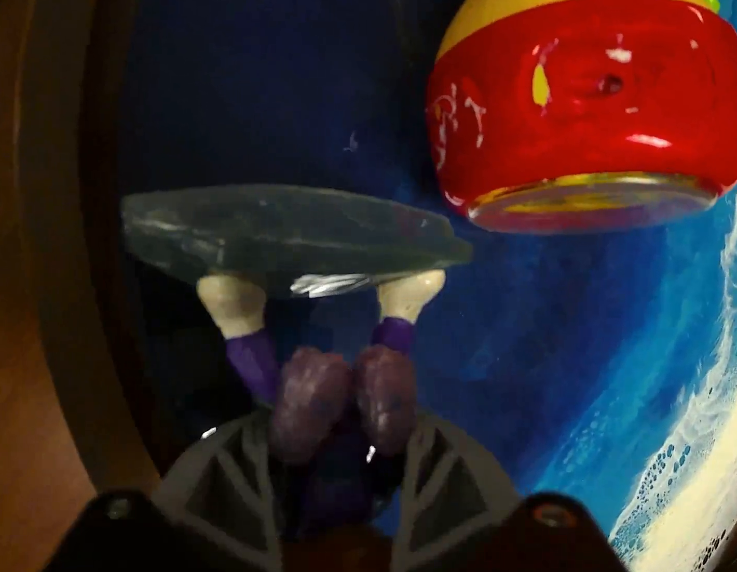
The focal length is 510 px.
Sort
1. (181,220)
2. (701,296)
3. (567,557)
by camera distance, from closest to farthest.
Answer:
(567,557), (181,220), (701,296)

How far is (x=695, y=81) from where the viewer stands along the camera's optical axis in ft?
0.30

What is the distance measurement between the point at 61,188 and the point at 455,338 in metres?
0.12

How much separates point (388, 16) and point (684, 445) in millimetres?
210

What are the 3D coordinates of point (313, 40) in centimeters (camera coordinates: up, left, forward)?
(7.4, 1.6, 14.6)

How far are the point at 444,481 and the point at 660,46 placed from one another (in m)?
0.09

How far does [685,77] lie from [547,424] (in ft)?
0.42

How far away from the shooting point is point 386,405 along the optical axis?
102 mm

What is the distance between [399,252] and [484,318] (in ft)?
0.27

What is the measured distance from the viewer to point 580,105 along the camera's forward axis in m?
0.09

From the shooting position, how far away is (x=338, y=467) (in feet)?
0.35

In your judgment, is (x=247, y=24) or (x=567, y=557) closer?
(x=567, y=557)

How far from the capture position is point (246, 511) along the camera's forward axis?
0.269 feet

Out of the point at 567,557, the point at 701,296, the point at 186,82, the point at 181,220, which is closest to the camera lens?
the point at 567,557

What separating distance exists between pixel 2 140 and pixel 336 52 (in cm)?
10.1

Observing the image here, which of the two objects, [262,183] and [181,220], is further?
[262,183]

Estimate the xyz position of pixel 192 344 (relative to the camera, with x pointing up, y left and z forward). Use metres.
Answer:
(-0.017, 0.050, 0.140)

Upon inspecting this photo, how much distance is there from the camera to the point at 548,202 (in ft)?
0.39

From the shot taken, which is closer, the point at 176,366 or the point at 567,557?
the point at 567,557

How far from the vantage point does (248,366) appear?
107mm

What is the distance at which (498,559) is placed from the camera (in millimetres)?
69

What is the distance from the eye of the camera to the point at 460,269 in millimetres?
168

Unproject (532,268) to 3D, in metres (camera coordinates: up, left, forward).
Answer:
(0.006, -0.057, 0.177)
